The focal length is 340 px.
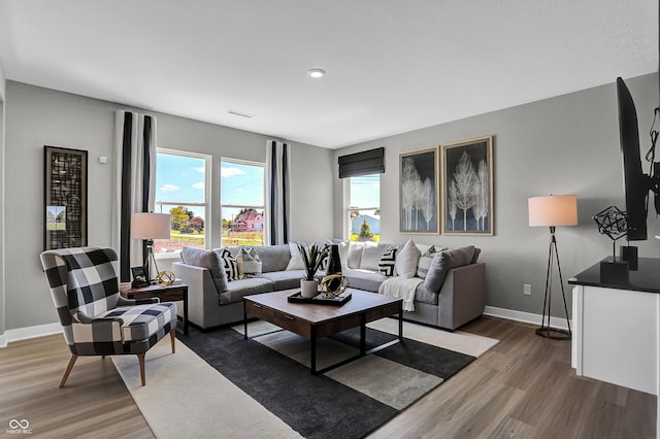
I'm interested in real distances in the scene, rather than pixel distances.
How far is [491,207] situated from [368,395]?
3.02 metres

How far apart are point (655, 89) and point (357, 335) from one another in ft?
12.1

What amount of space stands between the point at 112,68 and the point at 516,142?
4.41 metres

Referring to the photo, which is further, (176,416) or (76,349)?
(76,349)

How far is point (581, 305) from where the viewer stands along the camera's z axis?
131cm

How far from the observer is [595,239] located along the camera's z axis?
11.6ft

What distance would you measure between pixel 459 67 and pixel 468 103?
1036 mm

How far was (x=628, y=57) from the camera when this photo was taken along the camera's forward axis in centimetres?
289

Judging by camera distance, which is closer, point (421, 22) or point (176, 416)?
point (176, 416)

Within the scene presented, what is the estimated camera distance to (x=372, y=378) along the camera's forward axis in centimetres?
252

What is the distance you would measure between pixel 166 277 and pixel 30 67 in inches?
92.7

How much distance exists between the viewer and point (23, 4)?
2223mm

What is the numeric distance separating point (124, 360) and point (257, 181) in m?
3.27

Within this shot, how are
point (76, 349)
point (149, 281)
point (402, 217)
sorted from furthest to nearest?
point (402, 217), point (149, 281), point (76, 349)

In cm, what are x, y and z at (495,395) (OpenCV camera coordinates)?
(112, 119, 230)

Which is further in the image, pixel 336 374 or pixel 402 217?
pixel 402 217

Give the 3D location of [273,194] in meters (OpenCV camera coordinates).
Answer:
(-0.92, -0.41, 5.55)

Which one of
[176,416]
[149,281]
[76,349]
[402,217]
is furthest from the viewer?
[402,217]

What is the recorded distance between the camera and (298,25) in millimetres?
2443

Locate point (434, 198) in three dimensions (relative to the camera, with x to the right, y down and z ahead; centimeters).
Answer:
(152, -31, 491)

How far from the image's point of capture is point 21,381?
2.49 meters

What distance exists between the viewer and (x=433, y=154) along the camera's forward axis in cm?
492

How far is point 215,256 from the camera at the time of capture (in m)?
3.69
